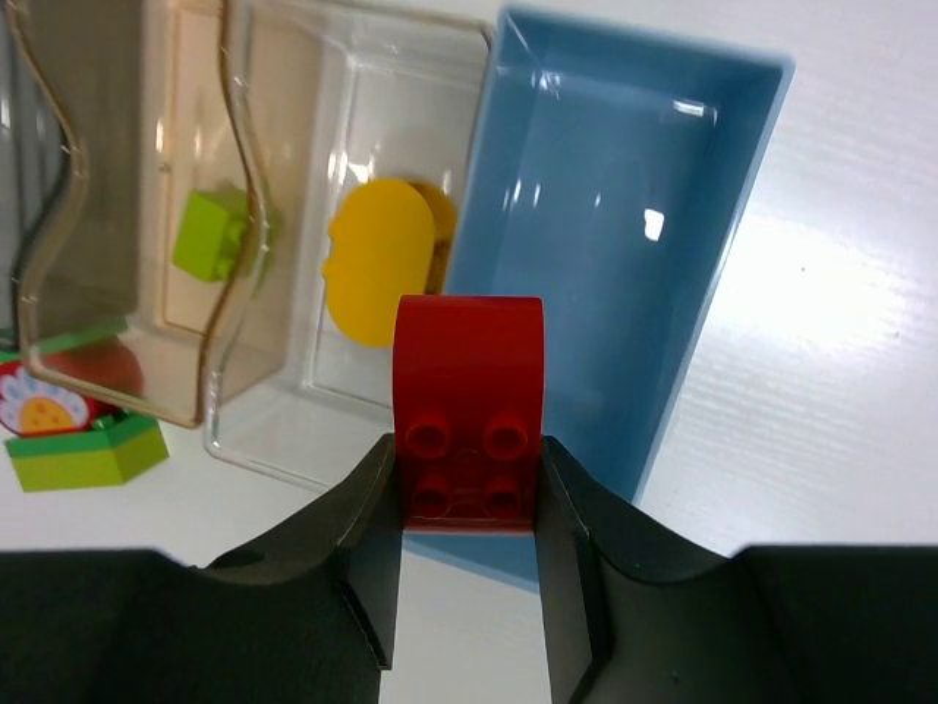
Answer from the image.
(1) If air were blown at the blue bin at x=620, y=143 from the photo's middle outward, which way would the blue bin at x=620, y=143 be pushed, left or right?
Solution: right
(2) Which half of the photo should I crop off to keep the part of the blue bin at x=620, y=143, right or left?
Solution: left
(3) If the image were mirrored left to right before planning, on which side, right or left, would the lime green lego at x=109, y=455 appear?
Solution: right
